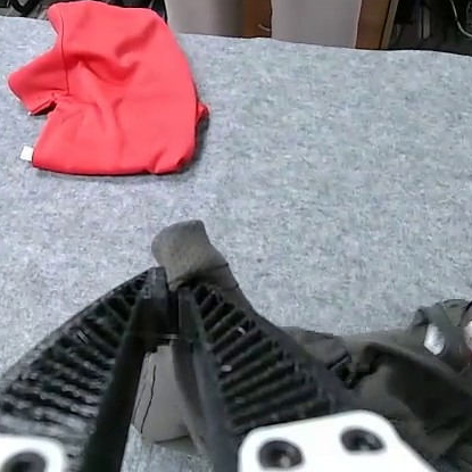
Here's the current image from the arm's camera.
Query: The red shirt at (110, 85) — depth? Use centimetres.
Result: approx. 61 cm
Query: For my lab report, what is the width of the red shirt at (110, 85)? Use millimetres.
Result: approx. 227 mm
